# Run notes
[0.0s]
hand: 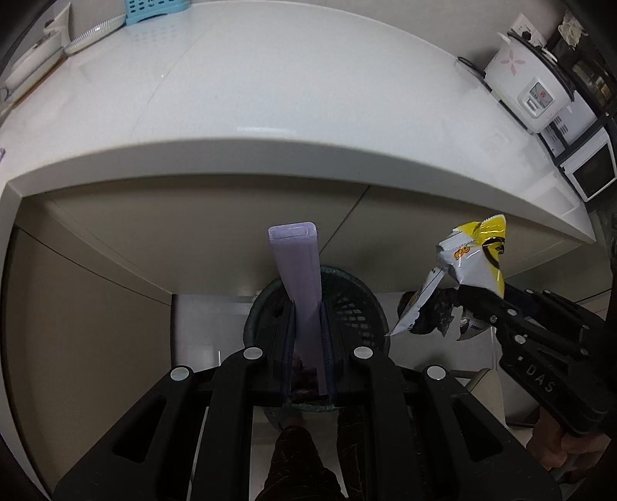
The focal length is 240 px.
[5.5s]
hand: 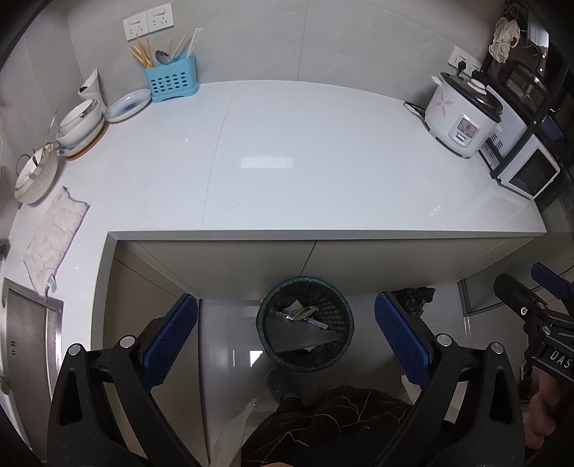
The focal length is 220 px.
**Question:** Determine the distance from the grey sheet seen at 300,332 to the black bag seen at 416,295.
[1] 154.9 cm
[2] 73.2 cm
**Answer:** 2

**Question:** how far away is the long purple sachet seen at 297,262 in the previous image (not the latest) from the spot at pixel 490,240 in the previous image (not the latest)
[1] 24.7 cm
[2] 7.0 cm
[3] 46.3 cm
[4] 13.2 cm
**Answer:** 4

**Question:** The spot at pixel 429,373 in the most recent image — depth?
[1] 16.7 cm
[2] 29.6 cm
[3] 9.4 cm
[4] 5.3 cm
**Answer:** 4

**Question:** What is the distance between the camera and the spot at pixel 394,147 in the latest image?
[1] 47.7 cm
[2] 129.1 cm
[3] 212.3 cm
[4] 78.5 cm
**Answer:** 1

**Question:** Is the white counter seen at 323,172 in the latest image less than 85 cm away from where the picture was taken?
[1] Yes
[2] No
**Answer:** 1

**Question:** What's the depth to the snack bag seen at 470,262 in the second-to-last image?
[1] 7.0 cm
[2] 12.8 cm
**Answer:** 2

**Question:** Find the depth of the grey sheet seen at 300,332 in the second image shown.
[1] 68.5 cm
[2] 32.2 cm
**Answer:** 1

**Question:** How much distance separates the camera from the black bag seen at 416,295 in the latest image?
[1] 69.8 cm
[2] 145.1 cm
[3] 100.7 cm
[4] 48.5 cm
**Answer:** 3

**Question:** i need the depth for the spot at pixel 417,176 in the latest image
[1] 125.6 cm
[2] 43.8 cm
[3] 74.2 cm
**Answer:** 2

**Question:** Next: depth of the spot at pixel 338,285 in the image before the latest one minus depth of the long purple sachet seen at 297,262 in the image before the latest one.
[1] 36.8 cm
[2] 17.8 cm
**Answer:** 1

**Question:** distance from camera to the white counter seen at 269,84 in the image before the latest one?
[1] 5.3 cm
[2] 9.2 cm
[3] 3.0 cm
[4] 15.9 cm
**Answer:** 4

